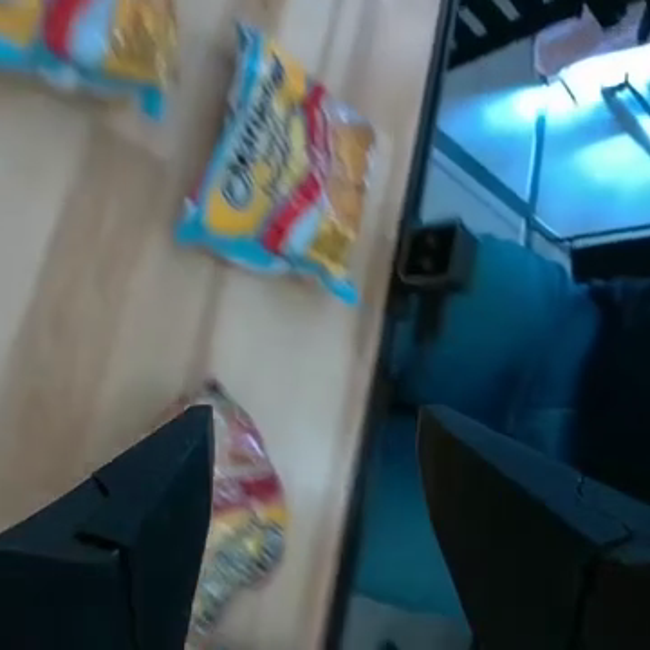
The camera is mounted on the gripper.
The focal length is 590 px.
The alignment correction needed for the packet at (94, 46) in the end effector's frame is 8 centimetres left and 9 centimetres up.
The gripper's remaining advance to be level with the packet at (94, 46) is 19 centimetres.
